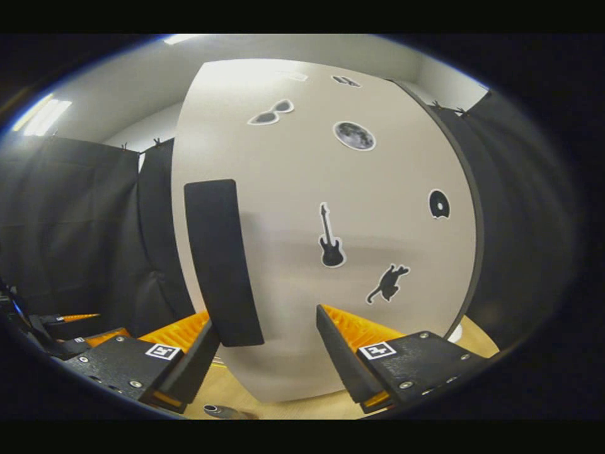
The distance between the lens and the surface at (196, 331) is 9.1 centimetres.
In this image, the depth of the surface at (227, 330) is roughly 11.0 centimetres.
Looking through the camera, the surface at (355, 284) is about 17.4 centimetres away.
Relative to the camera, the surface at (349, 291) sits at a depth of 17.2 centimetres.
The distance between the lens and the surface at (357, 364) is 6.3 centimetres.
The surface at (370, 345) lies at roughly 7.3 centimetres from the camera.
